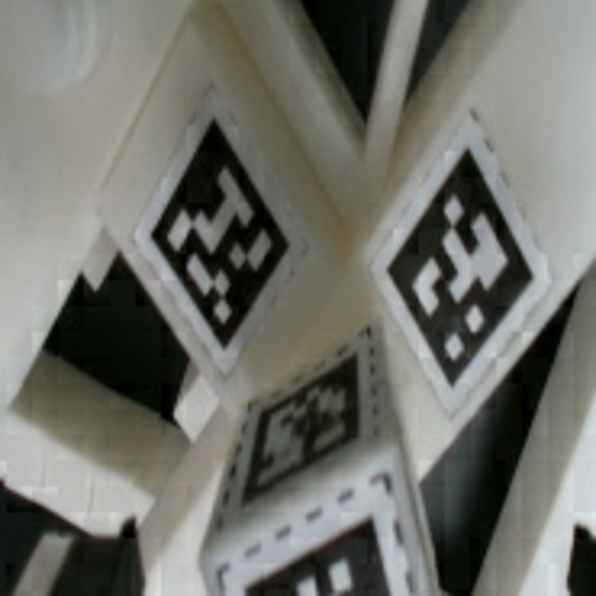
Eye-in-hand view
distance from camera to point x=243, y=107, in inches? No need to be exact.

4

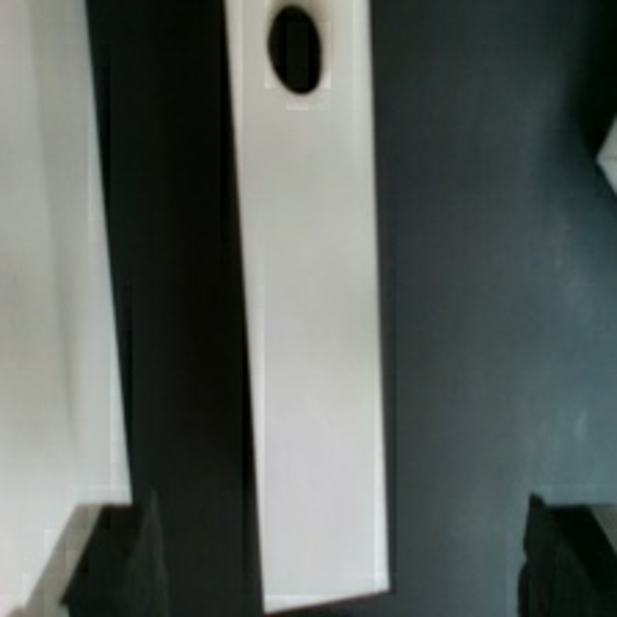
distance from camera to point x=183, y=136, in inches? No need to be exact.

5

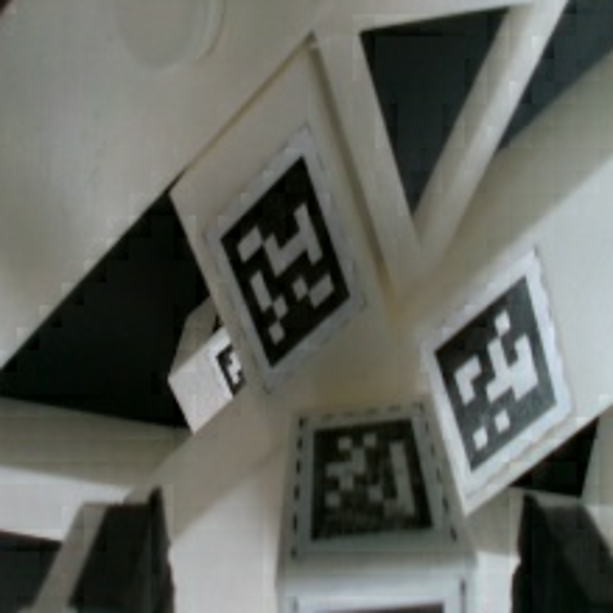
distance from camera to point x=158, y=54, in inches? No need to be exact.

3

